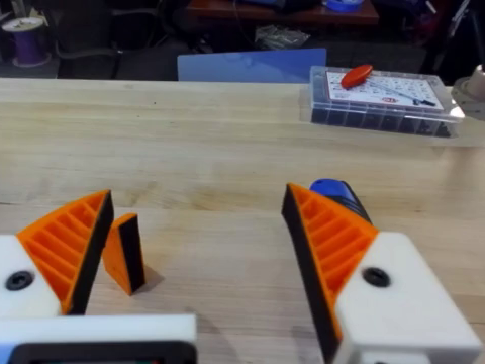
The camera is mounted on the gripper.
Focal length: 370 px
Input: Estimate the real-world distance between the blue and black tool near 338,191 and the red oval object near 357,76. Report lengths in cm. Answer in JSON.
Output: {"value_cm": 26.0}
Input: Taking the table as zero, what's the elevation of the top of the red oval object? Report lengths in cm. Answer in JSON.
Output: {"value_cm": 5.3}
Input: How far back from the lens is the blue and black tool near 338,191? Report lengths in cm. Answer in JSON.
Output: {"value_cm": 37.4}
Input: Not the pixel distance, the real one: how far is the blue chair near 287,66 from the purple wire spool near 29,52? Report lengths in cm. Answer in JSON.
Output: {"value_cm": 202.7}
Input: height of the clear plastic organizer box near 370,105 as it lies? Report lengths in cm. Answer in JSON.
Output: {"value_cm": 3.9}
